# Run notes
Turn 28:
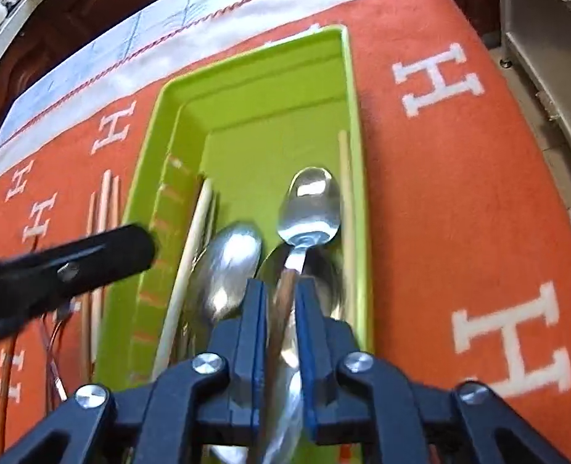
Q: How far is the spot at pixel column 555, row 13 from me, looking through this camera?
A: In camera coordinates, the spot at pixel column 555, row 13 has a depth of 50.4 centimeters.
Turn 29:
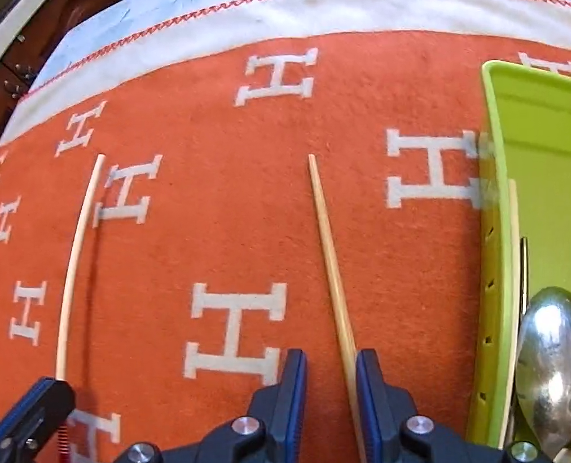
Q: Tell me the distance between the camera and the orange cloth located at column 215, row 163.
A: Measured from the camera, the orange cloth located at column 215, row 163 is 18.3 centimeters away.
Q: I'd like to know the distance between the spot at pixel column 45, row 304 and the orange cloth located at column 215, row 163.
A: From the spot at pixel column 45, row 304 to the orange cloth located at column 215, row 163 it is 15.1 centimeters.
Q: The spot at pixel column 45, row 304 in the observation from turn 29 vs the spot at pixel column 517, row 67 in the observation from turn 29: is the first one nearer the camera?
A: No.
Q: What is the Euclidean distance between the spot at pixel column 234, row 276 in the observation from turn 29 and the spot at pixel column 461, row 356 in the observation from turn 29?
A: Measured in 3D, the distance from the spot at pixel column 234, row 276 in the observation from turn 29 to the spot at pixel column 461, row 356 in the observation from turn 29 is 10.4 centimeters.
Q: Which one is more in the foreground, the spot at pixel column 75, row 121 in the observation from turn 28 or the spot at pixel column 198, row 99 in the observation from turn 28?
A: Looking at the spot at pixel column 75, row 121 in the observation from turn 28 and the spot at pixel column 198, row 99 in the observation from turn 28, what sits nearer the lens is the spot at pixel column 198, row 99 in the observation from turn 28.
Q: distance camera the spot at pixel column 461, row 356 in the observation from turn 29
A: The depth of the spot at pixel column 461, row 356 in the observation from turn 29 is 11.7 centimeters.
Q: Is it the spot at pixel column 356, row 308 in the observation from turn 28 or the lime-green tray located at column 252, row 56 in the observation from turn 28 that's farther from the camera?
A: Ranking the spot at pixel column 356, row 308 in the observation from turn 28 and the lime-green tray located at column 252, row 56 in the observation from turn 28 by depth, the farther comes out as the lime-green tray located at column 252, row 56 in the observation from turn 28.
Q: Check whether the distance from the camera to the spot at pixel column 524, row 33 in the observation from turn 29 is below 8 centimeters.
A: No.
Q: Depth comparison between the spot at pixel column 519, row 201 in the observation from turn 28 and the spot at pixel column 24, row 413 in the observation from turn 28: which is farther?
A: Of the spot at pixel column 519, row 201 in the observation from turn 28 and the spot at pixel column 24, row 413 in the observation from turn 28, the more remote from the camera is the spot at pixel column 24, row 413 in the observation from turn 28.
